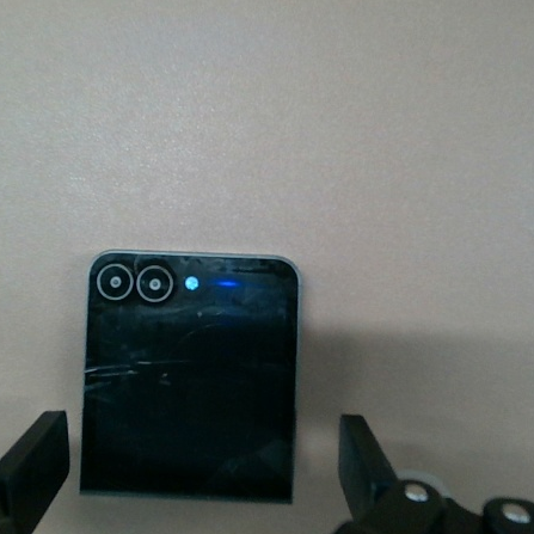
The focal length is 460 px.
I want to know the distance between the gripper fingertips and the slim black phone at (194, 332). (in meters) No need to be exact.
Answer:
0.04 m
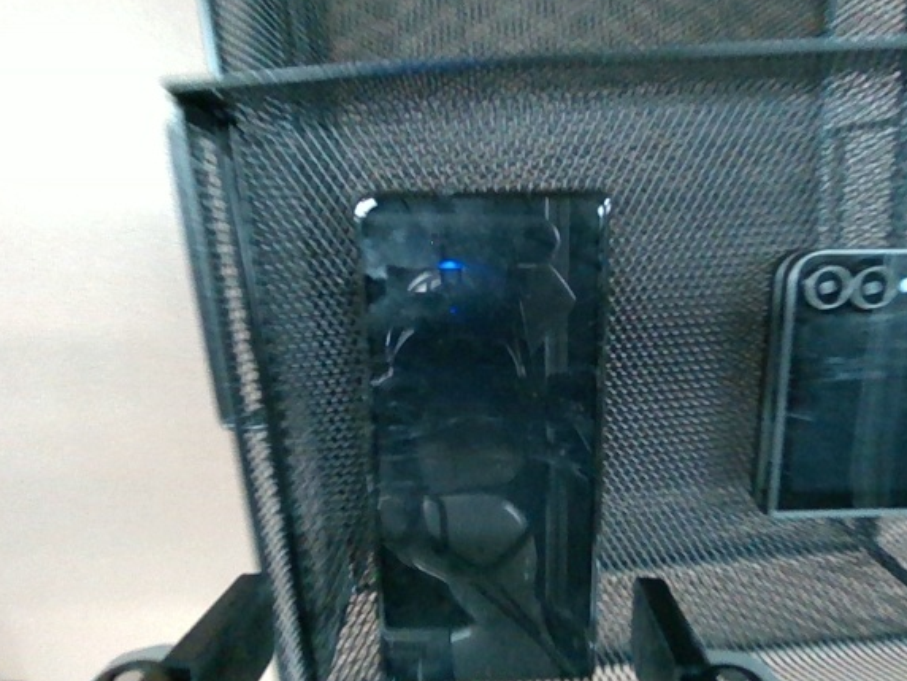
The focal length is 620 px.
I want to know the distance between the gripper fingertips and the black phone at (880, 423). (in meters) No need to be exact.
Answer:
0.13 m
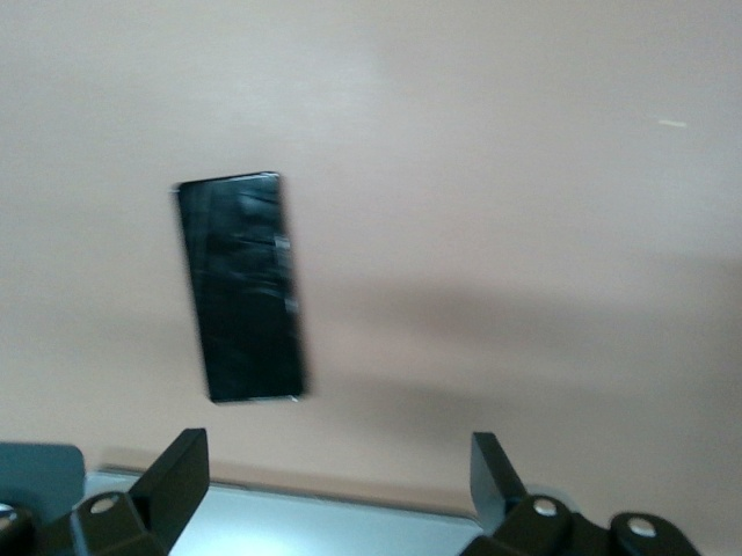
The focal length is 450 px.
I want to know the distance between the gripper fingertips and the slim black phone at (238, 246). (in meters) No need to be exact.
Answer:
0.18 m
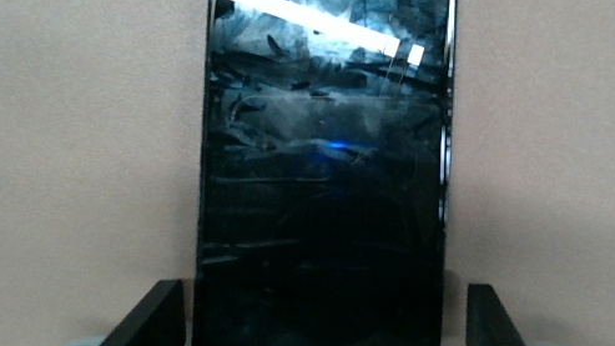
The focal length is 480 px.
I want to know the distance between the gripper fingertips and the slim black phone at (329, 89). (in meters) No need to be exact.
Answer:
0.07 m
